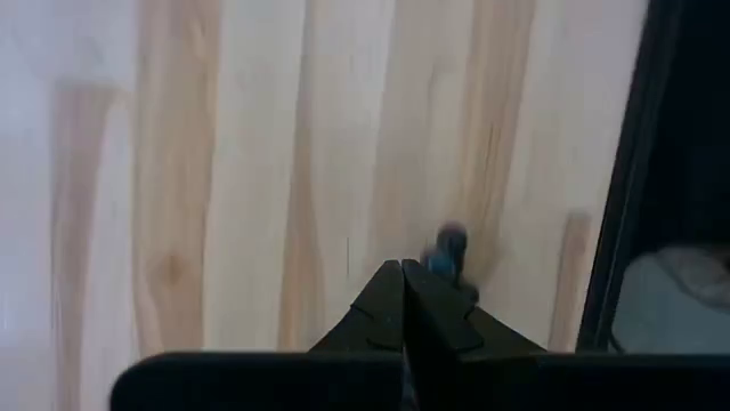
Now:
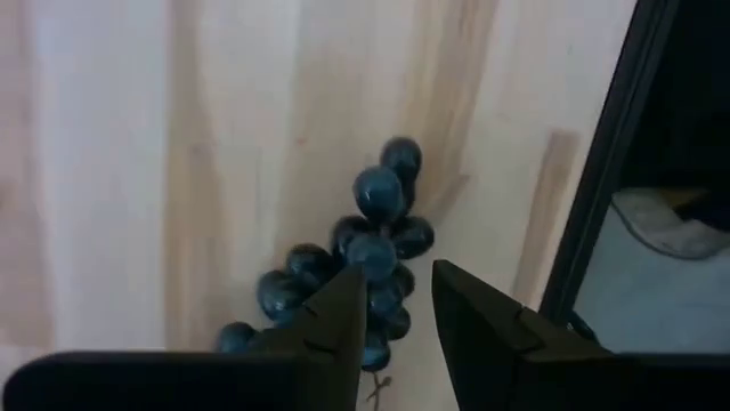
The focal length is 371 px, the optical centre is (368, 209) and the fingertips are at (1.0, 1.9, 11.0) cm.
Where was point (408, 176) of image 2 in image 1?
[458, 250]
